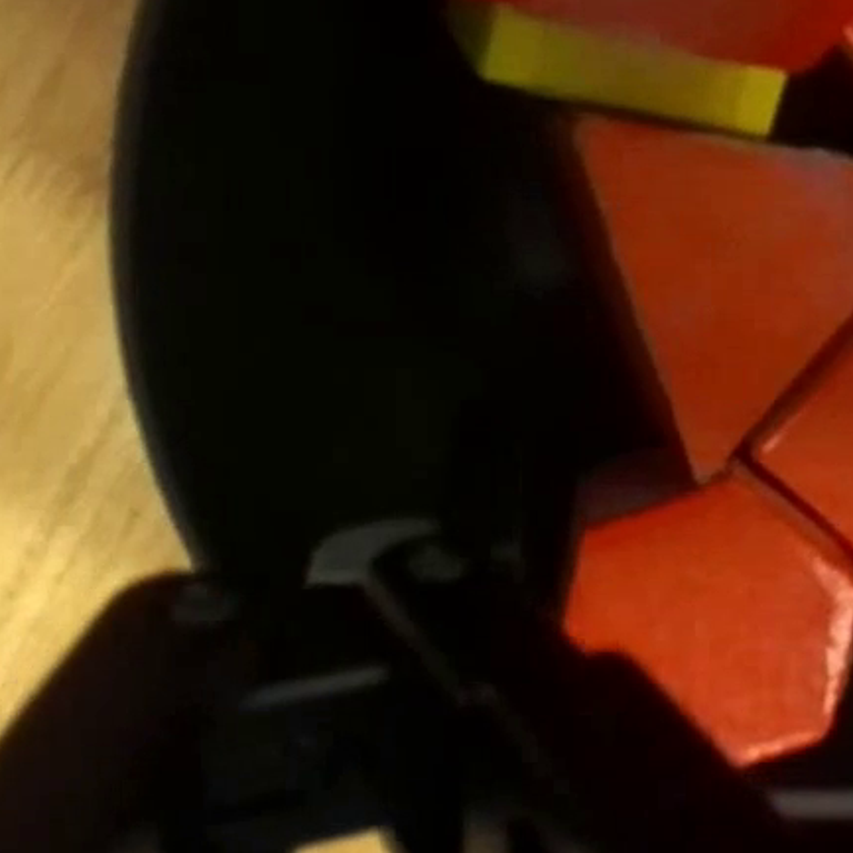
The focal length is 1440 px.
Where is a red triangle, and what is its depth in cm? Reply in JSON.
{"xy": [763, 231], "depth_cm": 16.8}
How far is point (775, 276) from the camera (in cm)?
16.9
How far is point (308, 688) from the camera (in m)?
0.11
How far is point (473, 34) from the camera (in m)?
0.16
